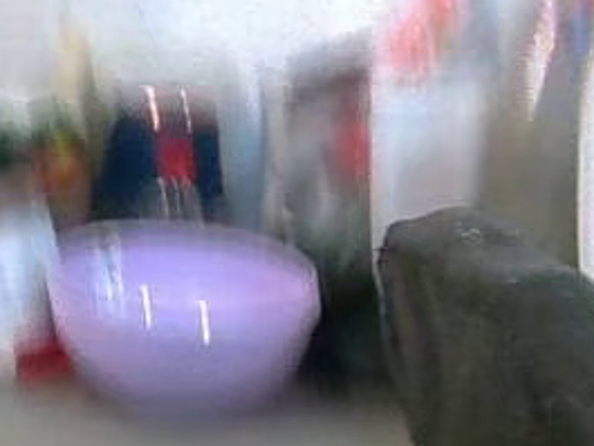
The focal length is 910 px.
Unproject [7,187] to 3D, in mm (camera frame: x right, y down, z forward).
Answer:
(-159, -20, 485)

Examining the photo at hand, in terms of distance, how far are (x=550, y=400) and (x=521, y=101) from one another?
44.1 cm

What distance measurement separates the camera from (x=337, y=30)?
568mm

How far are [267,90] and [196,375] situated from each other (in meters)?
0.213

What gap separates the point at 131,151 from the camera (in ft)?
1.751

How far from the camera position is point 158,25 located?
59.1 centimetres

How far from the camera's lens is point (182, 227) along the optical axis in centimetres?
52.2

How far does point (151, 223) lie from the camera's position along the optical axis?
519mm

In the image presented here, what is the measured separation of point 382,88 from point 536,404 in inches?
17.71

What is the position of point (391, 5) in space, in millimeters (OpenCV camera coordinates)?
(55, -131, 562)

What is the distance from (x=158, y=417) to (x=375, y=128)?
0.665 feet

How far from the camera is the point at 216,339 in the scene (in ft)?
1.330

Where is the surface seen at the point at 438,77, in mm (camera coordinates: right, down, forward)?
(72, -77, 494)

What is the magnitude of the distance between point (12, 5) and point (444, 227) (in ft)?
1.859

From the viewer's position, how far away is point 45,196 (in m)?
0.499

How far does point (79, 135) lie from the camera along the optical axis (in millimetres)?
513

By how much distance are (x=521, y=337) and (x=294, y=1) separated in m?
0.523

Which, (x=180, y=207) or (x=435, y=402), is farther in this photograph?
(x=180, y=207)

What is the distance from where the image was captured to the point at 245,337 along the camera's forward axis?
0.409 metres
